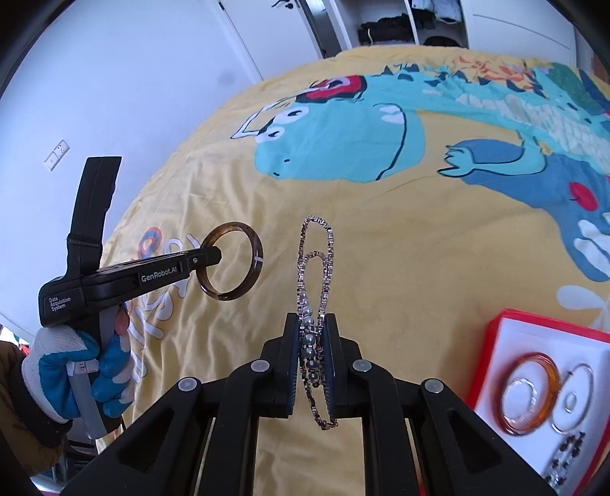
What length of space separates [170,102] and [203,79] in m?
0.378

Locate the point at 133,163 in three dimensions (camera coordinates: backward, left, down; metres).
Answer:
(-1.085, 1.121, -0.613)

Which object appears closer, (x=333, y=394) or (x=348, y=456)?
(x=333, y=394)

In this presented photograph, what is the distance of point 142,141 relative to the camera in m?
1.088

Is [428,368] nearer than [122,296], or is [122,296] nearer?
[122,296]

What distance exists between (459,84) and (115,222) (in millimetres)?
1710

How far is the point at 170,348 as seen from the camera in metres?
0.255

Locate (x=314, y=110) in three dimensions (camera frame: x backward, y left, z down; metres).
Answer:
(-0.443, -0.009, -0.329)

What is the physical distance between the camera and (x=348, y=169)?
30.1 centimetres

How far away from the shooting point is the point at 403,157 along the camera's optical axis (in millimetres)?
281

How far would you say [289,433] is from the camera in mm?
169

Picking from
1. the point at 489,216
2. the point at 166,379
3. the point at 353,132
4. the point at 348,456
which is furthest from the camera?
the point at 353,132

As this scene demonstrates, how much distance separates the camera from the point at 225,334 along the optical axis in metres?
0.245

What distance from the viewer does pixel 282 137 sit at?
41.7 centimetres

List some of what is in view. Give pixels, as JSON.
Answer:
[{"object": "white-and-blue glove", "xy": [53, 372]}, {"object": "beaded chain", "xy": [318, 263]}]

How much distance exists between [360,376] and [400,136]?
35.0 centimetres

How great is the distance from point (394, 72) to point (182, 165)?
62.6 cm

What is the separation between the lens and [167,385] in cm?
22.6
